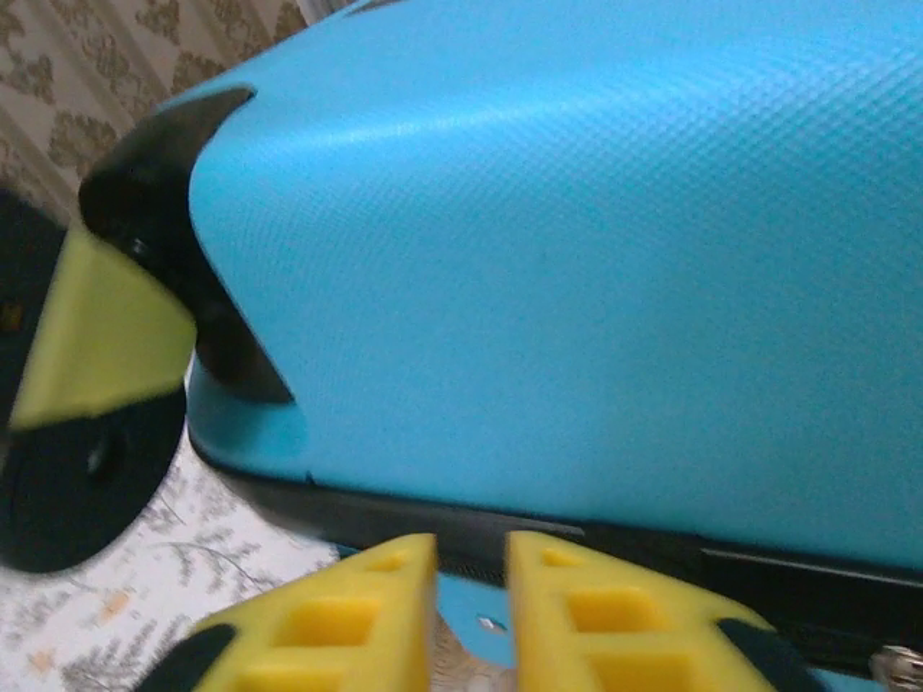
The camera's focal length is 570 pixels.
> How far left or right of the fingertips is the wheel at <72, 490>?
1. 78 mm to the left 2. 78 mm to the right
1
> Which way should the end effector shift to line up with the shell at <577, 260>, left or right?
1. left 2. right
2
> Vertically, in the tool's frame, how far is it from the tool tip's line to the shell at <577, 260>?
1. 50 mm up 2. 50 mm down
1
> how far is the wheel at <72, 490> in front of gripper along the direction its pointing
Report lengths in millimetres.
18 mm.
